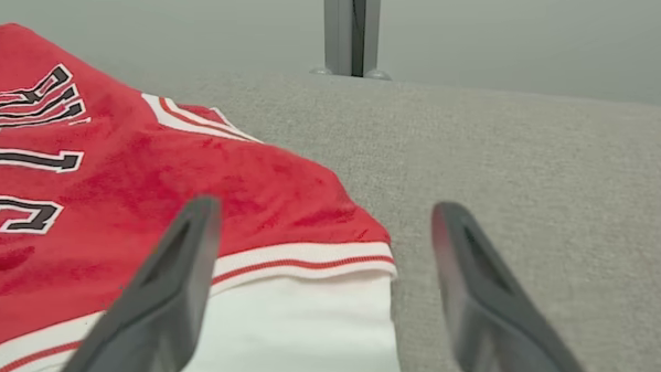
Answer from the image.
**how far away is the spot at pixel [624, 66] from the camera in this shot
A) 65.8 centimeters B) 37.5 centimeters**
A

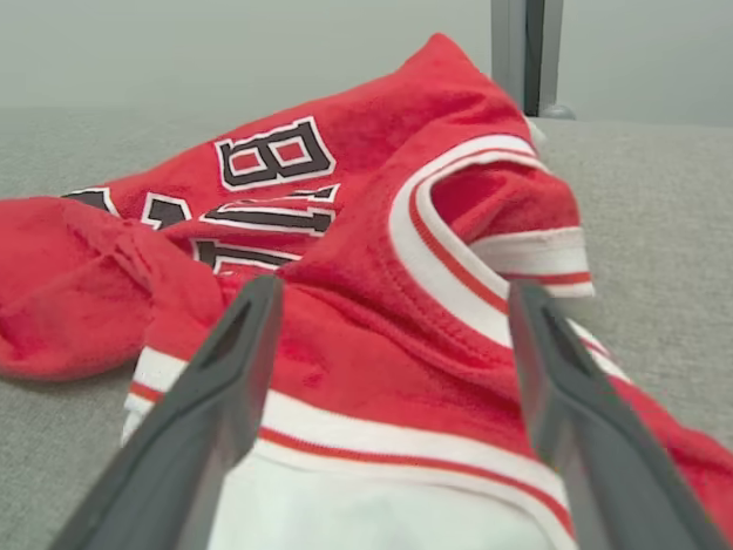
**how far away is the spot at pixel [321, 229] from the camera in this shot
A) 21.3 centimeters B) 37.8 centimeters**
A

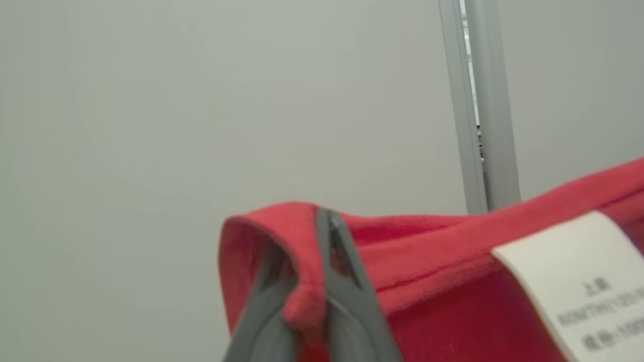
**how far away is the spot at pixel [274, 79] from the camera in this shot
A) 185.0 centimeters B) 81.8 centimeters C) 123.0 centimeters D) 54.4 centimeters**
D

